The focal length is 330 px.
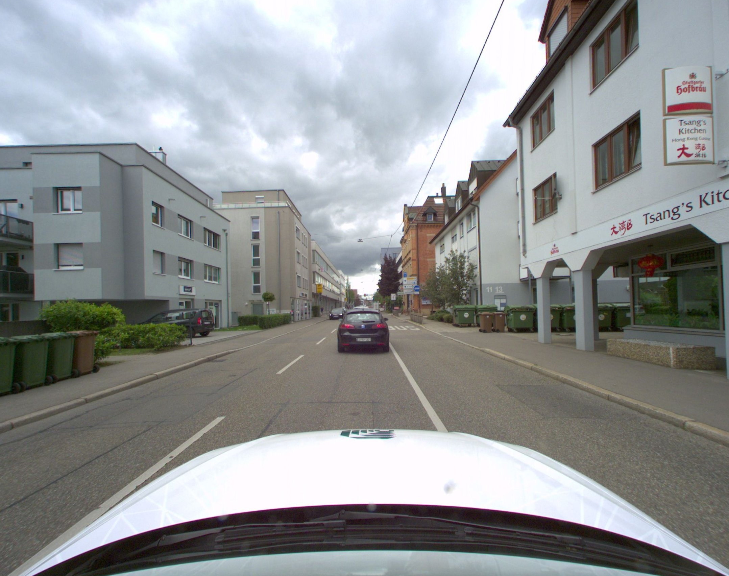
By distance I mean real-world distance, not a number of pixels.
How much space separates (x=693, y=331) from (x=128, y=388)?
14.2 metres

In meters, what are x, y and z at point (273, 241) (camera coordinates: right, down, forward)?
(-9.29, -4.66, 33.73)

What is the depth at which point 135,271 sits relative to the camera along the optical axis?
17707 millimetres

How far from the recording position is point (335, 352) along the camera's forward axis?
35.5 feet

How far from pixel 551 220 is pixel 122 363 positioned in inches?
564

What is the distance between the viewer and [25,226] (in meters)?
17.8

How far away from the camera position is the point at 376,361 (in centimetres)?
894

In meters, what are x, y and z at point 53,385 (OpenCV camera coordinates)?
(-6.42, 2.01, 6.66)

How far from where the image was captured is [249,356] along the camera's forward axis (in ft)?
35.5

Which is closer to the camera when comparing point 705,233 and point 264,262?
point 705,233

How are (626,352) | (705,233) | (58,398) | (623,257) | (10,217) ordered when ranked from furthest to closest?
(10,217) → (623,257) → (626,352) → (705,233) → (58,398)

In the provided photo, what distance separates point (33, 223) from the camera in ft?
58.5

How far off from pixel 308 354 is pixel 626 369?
323 inches

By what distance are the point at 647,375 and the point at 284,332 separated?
1820 cm

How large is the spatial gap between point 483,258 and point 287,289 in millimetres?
19591

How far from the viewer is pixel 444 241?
3269 cm

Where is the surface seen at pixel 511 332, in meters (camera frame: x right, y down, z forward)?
(7.69, 2.30, 17.10)

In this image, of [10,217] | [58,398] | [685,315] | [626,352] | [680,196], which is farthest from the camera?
[10,217]

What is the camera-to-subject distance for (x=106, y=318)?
1307 centimetres

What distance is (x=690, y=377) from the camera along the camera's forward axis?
5.98m

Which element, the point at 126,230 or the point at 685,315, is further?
the point at 126,230

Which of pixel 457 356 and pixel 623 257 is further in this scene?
pixel 623 257

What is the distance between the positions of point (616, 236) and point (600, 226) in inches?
28.9
